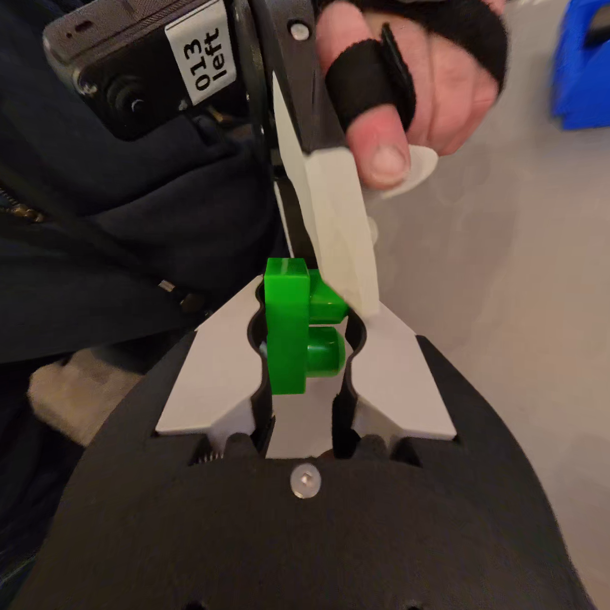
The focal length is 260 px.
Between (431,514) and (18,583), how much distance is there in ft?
1.545

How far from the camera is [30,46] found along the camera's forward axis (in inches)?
7.61

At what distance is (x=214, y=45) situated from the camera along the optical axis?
0.415ft

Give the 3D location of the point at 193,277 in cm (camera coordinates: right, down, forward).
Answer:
(-13.8, -3.4, 31.6)

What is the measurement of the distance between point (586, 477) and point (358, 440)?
187 millimetres

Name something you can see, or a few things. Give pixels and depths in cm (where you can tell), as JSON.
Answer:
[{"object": "pale tabletop", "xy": [495, 330], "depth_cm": 27.8}, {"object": "green plastic block", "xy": [287, 330], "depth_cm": 11.4}, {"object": "dark jacket", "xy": [132, 231], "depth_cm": 25.9}, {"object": "blue bin", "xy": [581, 66]}]

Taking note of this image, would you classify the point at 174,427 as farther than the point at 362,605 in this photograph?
Yes

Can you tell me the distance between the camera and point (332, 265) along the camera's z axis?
90 millimetres

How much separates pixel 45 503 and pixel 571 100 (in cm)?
73.2

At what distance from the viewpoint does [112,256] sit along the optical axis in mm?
254

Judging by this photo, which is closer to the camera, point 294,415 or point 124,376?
point 294,415

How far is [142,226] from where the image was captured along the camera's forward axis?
26.5cm

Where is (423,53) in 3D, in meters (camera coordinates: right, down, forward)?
(0.050, -0.105, 0.107)

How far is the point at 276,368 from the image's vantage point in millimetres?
123

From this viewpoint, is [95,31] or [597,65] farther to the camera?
[597,65]

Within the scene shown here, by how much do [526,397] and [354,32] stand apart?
312 millimetres

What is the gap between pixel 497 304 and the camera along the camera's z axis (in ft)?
0.944

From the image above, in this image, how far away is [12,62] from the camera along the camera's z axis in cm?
18.9
